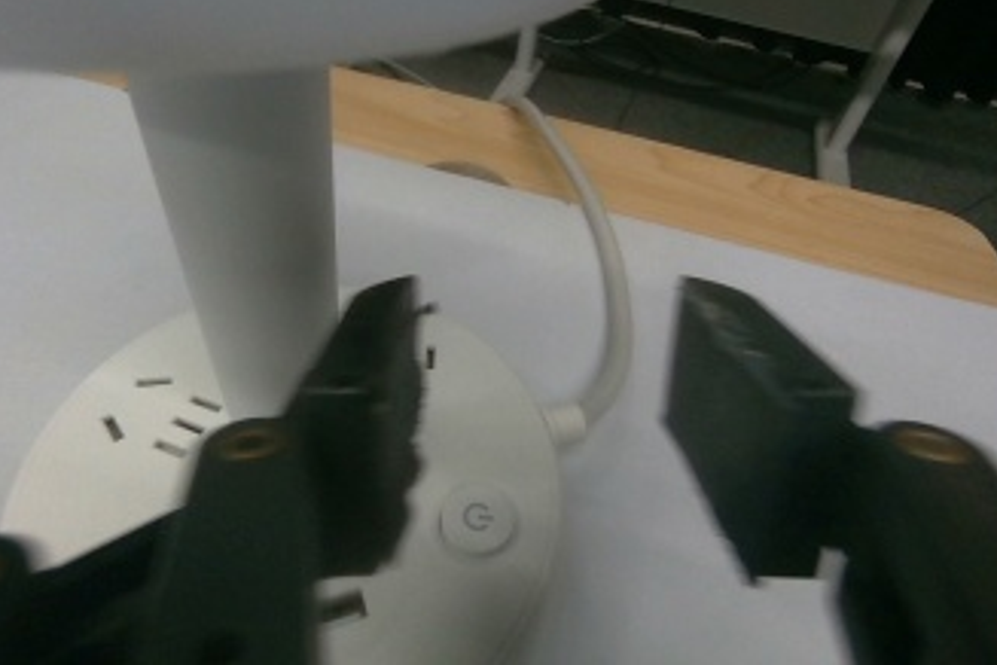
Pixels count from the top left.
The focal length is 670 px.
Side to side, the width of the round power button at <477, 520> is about 1.6cm.
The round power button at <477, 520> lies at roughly 13.9cm from the camera.
